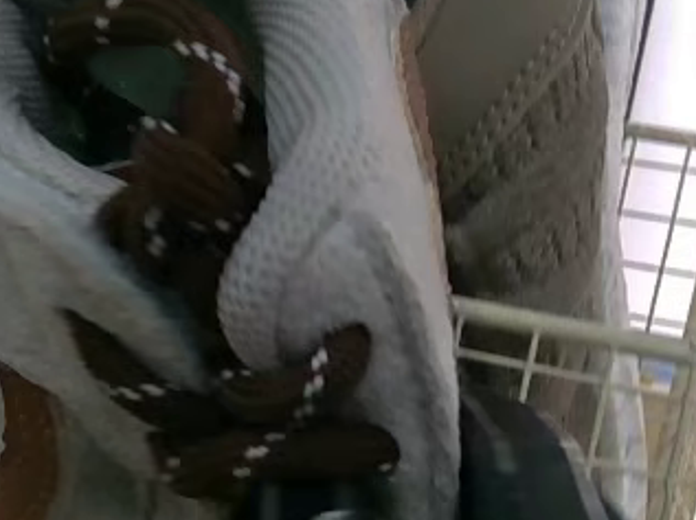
Operator: Now determine: the point at x=297, y=279 or the point at x=545, y=178, which is farther from the camera? Tell me briefly.
Robot: The point at x=545, y=178, I'd say.
Operator: distance from camera to the point at x=9, y=154? Tell me briefly.
Robot: Somewhere near 3.2 in.
Operator: i need the depth for the point at x=9, y=178
Answer in a sentence.
Robot: It's about 3.1 in away.
Operator: For the log: distance between the point at x=34, y=36 and the point at x=7, y=301? Tell me briefly.
Robot: About 1.1 in apart.
